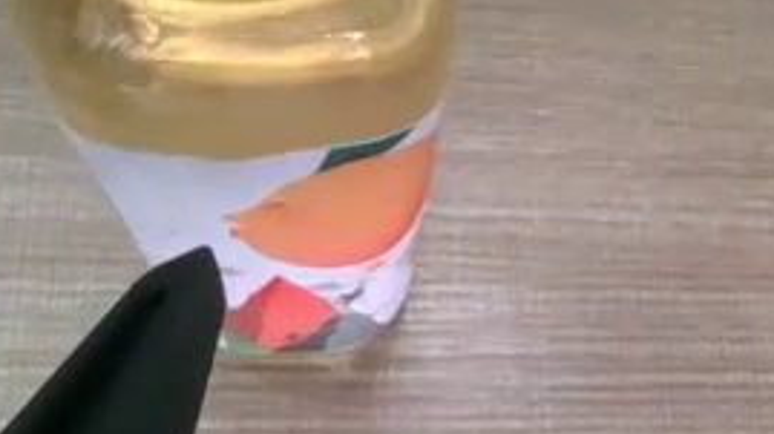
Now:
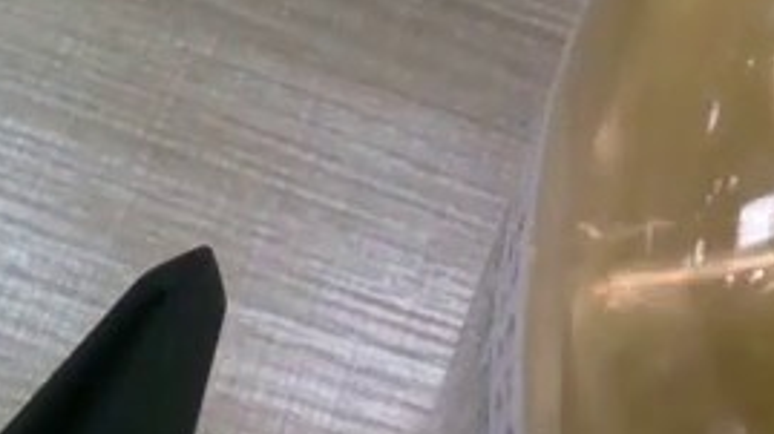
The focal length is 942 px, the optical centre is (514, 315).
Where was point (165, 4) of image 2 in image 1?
out of view
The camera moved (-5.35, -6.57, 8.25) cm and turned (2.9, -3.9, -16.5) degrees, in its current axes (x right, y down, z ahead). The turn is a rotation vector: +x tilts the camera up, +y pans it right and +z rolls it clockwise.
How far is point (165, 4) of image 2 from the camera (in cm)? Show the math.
Same point in image 1: out of view, so can't triangulate
Depth by eye ~ 19.2 cm
